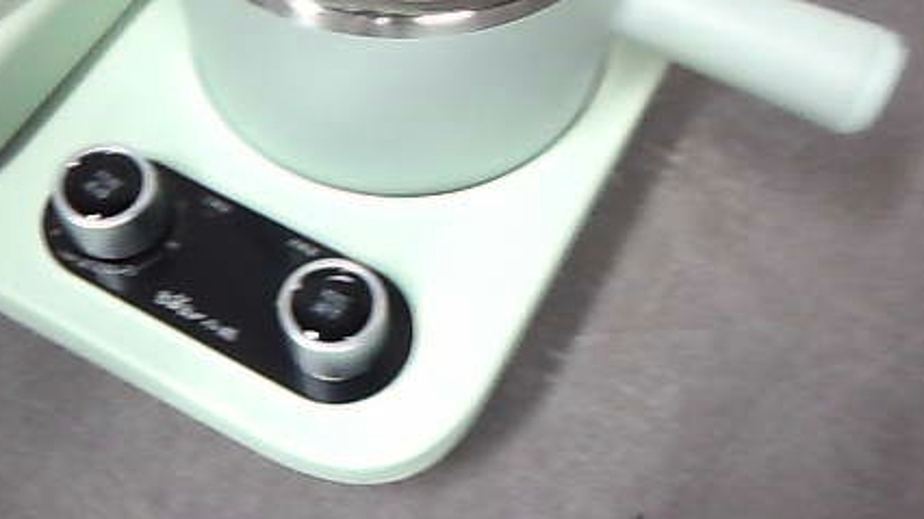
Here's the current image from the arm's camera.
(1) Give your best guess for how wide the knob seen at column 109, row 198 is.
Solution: Roughly 3.2 centimetres
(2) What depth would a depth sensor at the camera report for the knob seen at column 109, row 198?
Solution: Roughly 31.2 centimetres
